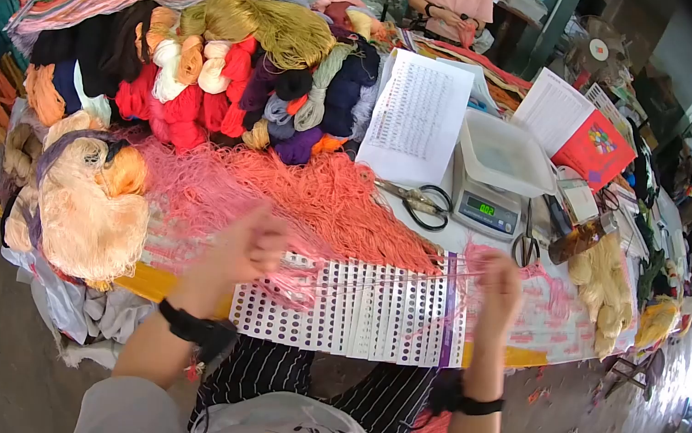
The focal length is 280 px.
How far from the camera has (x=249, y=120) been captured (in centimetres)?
50.1

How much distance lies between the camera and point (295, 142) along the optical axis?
1.766 feet

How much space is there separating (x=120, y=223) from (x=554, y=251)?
111.8 cm

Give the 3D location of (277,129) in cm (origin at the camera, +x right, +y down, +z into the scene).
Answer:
(-12.9, -16.8, 51.3)

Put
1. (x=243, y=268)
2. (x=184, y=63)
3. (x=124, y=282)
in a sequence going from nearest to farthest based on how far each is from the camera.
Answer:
(x=243, y=268), (x=184, y=63), (x=124, y=282)

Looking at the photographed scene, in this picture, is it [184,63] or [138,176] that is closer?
[184,63]

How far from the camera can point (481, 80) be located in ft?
2.949

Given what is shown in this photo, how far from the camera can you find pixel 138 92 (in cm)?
43.2

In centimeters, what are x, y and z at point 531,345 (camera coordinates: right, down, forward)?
(46.5, 30.6, 52.8)

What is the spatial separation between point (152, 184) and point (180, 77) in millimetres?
256

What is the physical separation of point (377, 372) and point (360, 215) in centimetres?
38.7

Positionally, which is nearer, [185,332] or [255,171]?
[185,332]

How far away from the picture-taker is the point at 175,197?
51.6 cm

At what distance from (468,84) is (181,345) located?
2.279 ft

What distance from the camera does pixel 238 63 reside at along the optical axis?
0.416 m

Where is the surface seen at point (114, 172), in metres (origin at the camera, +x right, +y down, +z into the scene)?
(-0.481, -0.097, 0.440)

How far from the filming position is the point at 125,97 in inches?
16.42

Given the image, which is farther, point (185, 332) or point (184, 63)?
point (184, 63)

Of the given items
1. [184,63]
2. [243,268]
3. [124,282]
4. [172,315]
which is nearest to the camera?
[172,315]

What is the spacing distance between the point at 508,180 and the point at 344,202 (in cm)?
42.4

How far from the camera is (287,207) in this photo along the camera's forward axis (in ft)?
1.816

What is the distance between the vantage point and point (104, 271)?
0.404 metres

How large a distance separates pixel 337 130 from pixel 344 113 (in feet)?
0.127
